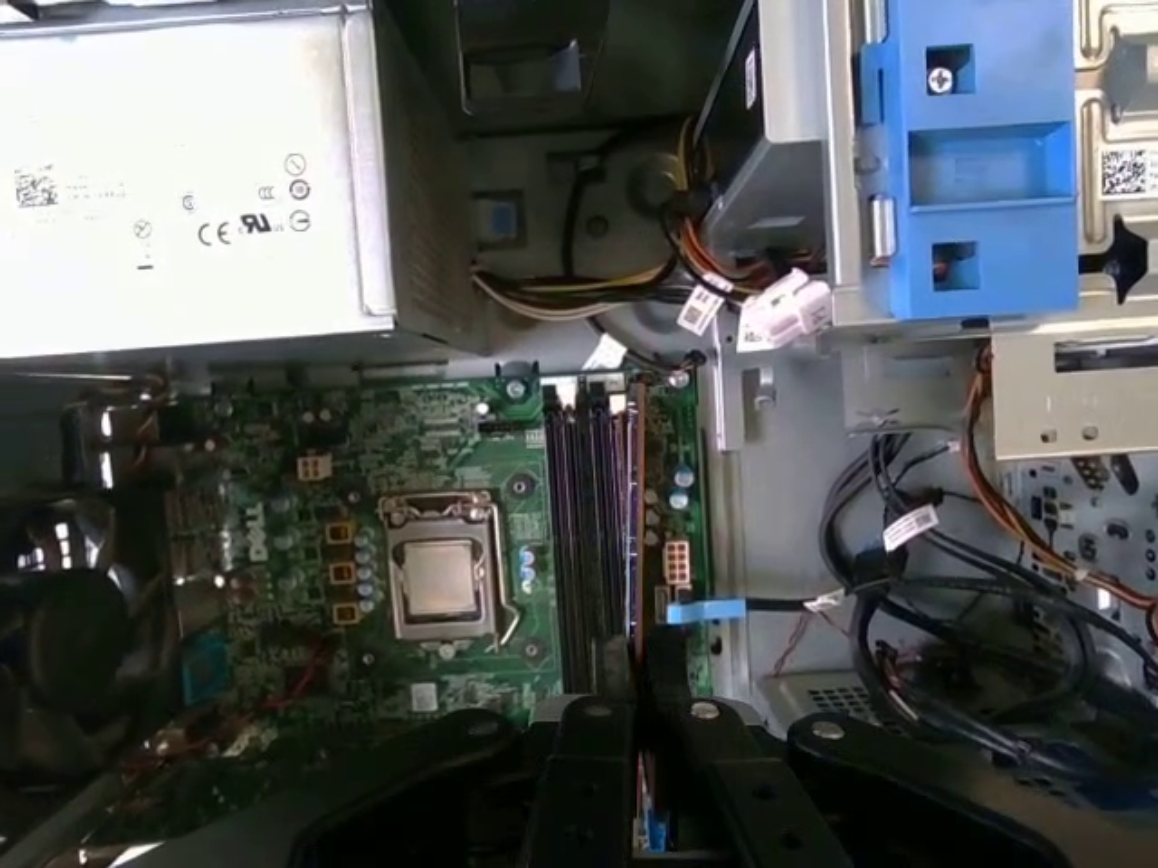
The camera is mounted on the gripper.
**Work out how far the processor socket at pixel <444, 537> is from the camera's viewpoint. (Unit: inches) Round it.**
13 inches from the camera.

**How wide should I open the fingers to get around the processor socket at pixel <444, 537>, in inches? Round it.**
Roughly 2 inches.

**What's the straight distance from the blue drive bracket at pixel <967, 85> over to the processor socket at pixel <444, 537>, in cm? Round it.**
About 25 centimeters apart.

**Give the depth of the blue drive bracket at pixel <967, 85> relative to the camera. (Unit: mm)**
It's 159 millimeters away.

